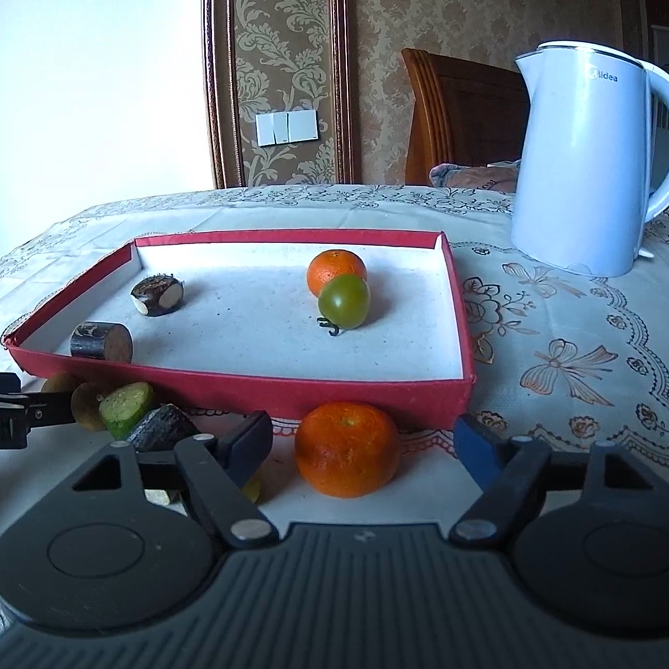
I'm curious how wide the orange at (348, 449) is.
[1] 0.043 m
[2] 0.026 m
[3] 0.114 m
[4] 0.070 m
1
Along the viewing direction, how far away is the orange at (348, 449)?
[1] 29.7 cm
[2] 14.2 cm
2
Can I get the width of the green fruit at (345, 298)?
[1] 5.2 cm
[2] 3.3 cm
2
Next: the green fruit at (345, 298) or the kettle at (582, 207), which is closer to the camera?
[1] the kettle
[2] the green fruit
2
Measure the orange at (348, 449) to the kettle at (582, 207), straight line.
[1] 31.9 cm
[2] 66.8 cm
1
